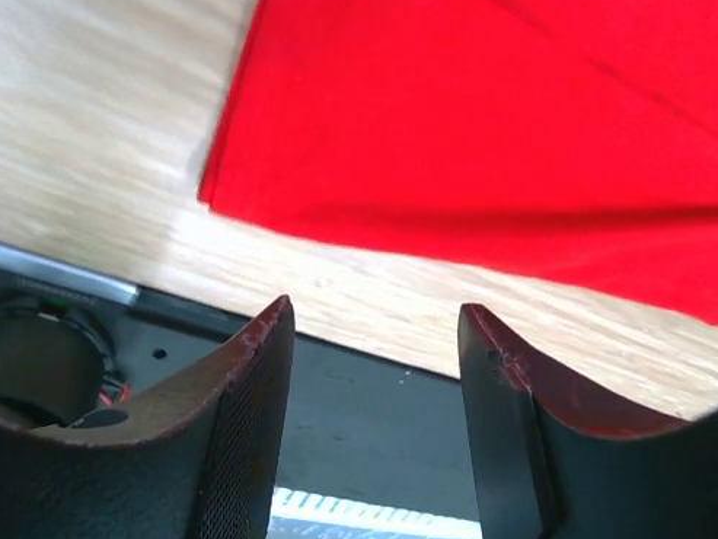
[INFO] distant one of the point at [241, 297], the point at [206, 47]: The point at [241, 297].
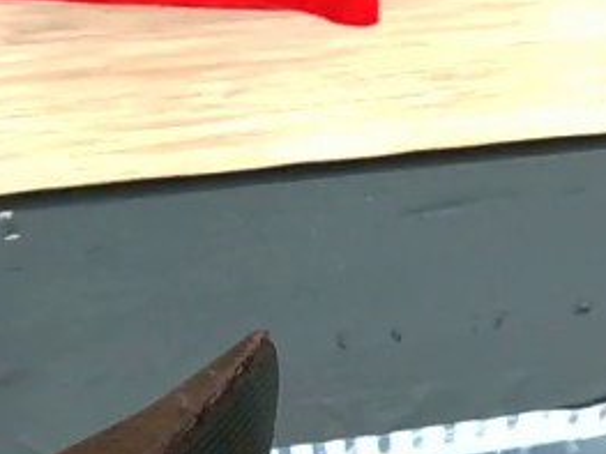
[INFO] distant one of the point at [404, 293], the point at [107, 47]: The point at [404, 293].
